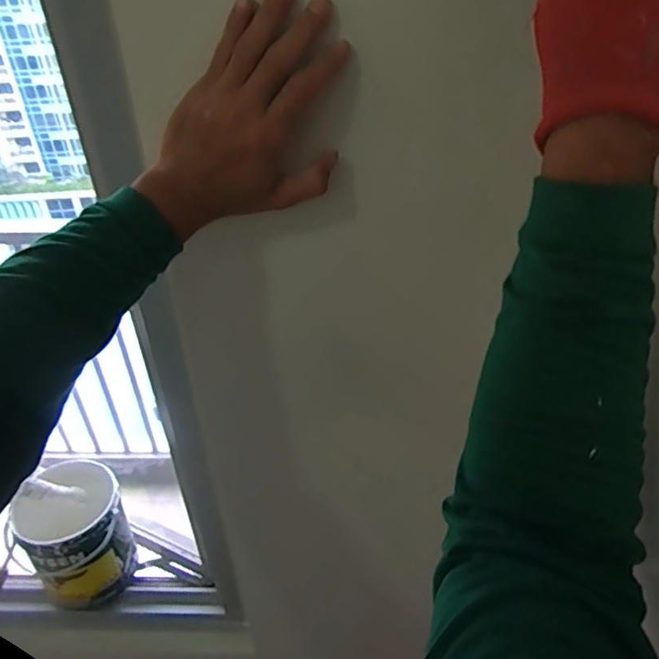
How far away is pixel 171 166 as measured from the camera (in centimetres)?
44.4

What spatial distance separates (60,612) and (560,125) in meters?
1.174

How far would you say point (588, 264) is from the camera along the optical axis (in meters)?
0.290

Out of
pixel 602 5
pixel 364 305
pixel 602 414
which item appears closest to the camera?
pixel 602 5

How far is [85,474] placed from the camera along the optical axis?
1.033 m

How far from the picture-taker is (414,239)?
0.541m

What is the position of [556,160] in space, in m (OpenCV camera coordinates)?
(0.113, -0.084, 0.292)

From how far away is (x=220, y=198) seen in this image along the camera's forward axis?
444 millimetres

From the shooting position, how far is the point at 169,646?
3.523 feet

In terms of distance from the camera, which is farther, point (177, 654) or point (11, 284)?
point (177, 654)

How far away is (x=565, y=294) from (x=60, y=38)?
1.624 ft

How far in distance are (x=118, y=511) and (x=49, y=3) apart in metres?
0.766

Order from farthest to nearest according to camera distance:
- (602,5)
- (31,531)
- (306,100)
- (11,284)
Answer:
(31,531) > (306,100) > (11,284) > (602,5)

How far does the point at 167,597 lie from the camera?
1081mm

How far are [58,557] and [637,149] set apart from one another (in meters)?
0.975

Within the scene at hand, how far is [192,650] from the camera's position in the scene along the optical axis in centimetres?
106.6

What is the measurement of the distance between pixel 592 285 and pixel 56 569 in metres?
0.961

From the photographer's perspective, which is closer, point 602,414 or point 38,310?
point 602,414

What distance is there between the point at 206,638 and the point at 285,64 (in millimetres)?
1014

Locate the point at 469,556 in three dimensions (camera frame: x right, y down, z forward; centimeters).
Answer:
(7.5, 12.1, 31.0)

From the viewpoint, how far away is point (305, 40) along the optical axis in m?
0.415

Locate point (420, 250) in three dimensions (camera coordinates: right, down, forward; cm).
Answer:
(8.6, -7.5, 55.2)
